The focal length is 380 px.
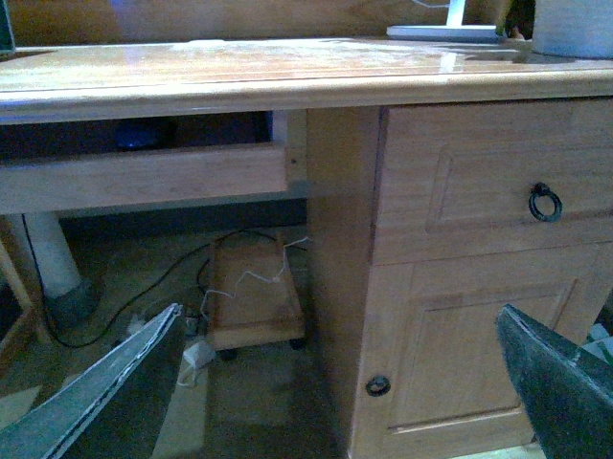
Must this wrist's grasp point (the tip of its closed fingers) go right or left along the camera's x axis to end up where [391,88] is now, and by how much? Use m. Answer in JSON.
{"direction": "right", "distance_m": 0.070}

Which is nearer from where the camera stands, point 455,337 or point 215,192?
point 215,192

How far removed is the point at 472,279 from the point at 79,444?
0.537 metres

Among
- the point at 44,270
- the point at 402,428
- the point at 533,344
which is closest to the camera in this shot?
the point at 533,344

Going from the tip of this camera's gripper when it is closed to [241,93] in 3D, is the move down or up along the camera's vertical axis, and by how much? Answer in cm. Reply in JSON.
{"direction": "up", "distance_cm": 14.4}

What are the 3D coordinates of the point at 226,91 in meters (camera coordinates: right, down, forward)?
(-0.069, -0.123, 0.326)

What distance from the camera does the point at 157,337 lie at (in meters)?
0.084

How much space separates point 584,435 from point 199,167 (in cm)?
34.4

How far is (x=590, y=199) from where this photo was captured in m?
0.482

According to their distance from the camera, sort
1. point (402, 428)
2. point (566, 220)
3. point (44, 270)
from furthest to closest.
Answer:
point (44, 270), point (402, 428), point (566, 220)

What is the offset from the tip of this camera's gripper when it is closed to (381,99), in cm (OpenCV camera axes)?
(6.3, -14.9, 25.9)

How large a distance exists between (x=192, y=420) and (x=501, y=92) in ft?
2.800

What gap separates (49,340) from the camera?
103.7cm

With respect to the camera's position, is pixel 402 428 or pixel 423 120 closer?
pixel 423 120

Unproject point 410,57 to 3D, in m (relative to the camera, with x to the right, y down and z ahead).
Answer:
(0.127, -0.216, 0.463)

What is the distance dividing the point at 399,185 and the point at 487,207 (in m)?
0.121

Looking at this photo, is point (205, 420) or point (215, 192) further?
point (205, 420)

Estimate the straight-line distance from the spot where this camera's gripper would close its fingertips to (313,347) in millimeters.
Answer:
936

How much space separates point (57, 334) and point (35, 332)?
2.16 inches

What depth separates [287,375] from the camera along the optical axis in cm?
93.4

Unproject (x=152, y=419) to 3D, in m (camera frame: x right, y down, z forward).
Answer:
(-0.034, 0.041, 0.084)

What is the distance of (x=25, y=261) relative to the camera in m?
0.991

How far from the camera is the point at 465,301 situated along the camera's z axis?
548 millimetres

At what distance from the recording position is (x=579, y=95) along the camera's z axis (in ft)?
1.287

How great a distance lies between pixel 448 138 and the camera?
1.324 ft

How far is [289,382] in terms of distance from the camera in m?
0.916

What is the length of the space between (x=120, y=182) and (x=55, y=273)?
2.876 ft
